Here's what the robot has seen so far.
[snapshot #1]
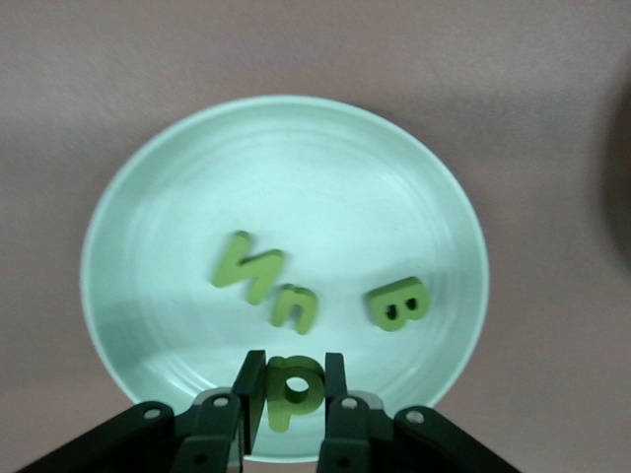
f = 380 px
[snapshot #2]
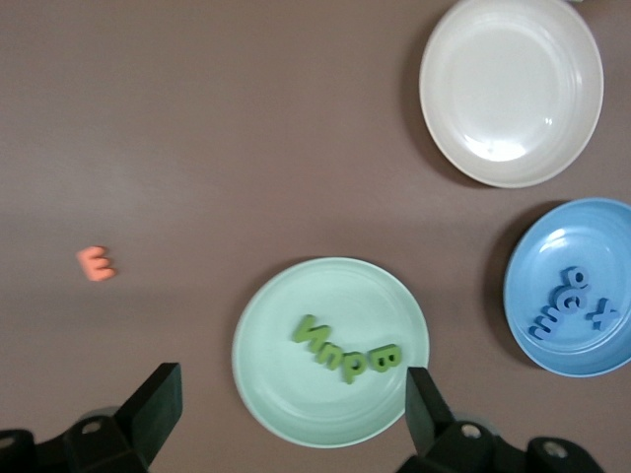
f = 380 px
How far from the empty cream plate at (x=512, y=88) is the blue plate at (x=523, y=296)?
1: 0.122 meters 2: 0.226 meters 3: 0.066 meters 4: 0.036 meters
2: 0.226 meters
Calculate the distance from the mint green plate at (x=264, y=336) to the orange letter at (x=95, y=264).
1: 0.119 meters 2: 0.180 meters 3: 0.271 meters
2: 0.180 meters
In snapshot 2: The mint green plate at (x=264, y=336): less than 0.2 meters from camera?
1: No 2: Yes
1: No
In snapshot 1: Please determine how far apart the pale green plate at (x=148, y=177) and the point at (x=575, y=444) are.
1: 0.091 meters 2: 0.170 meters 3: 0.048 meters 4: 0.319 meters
4: 0.319 meters
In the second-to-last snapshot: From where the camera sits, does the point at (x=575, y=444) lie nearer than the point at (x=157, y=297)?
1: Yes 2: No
2: No
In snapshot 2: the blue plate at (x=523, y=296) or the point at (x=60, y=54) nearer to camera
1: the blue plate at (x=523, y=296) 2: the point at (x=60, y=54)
2: the point at (x=60, y=54)
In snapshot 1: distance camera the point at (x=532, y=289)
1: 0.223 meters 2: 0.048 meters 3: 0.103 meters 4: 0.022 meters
1: 0.223 meters
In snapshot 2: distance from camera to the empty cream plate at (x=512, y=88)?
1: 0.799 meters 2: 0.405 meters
2: 0.405 meters
